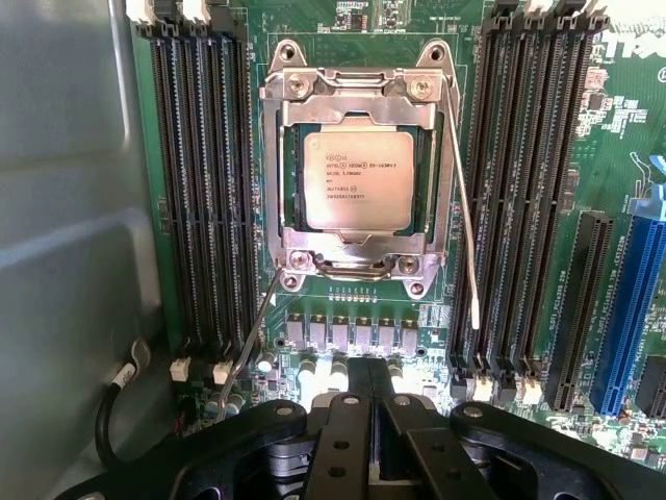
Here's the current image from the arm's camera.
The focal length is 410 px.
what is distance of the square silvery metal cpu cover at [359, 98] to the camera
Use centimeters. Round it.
The depth is 15 centimeters.
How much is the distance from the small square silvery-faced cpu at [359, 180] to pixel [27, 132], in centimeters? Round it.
Best guess: 11 centimeters.
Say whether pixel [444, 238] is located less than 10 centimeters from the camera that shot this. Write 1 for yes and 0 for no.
0
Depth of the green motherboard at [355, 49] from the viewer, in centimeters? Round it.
It's 15 centimeters away.
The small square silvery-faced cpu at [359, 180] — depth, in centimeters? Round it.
Roughly 16 centimeters.
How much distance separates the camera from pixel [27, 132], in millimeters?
Roughly 117 millimeters from the viewpoint.
